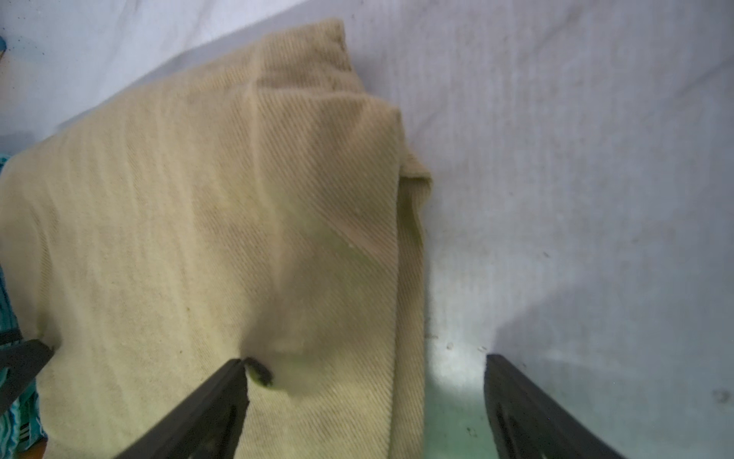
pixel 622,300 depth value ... 3.1in.
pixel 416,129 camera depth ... 3.8in.
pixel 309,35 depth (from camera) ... 3.2in.
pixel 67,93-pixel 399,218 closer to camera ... Pixel 399,218.
